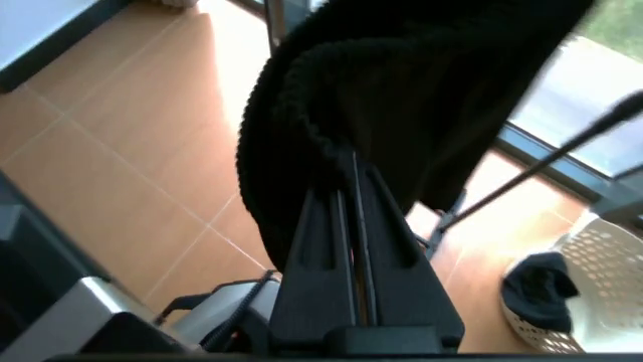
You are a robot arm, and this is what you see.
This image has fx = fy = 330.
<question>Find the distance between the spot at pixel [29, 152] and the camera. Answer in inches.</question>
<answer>50 inches</answer>
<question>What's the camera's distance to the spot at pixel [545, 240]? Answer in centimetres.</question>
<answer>125 centimetres</answer>
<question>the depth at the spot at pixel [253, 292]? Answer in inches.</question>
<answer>34 inches</answer>
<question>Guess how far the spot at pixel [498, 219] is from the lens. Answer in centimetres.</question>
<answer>127 centimetres</answer>
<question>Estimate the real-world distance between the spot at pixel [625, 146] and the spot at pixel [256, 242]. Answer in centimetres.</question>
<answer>138 centimetres</answer>
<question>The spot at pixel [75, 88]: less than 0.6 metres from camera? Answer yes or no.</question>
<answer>No</answer>
